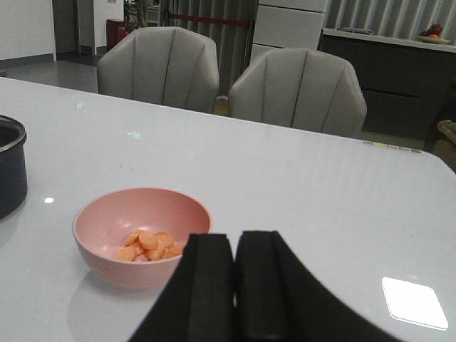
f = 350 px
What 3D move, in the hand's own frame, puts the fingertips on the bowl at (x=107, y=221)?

13.4cm to the left / 12.3cm down / 23.8cm forward

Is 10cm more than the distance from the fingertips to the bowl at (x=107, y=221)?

no

